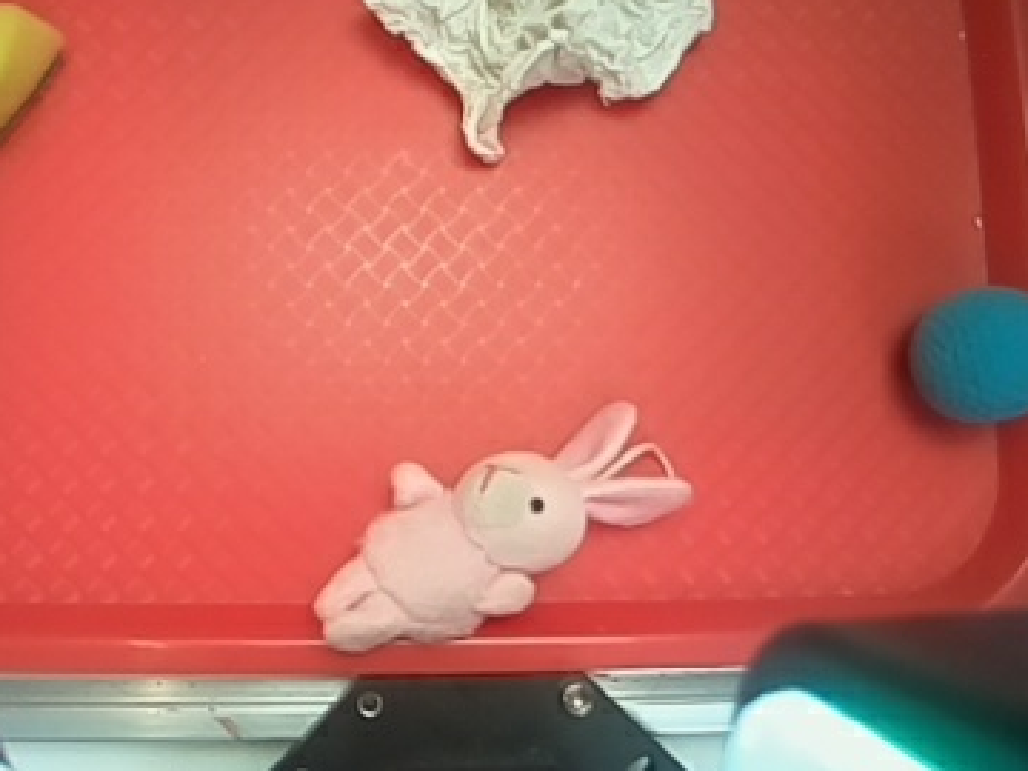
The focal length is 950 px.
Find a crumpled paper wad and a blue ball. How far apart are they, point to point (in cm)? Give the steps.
Crumpled paper wad: at (543, 18), depth ≈ 27.4 cm
Blue ball: at (986, 355), depth ≈ 26.4 cm
Offset in the image plane ≈ 16.1 cm
Depth offset = 27.4 - 26.4 = 1.0 cm
Distance = √(offset in the image plane² + depth offset²) = √(16.1² + 1.0²) = 16.1 cm
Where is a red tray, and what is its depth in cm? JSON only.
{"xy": [187, 504], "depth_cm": 28.1}
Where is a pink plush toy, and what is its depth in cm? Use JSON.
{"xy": [486, 532], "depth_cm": 25.3}
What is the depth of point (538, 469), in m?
0.26
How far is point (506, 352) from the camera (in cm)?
28.5
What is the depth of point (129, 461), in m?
0.28
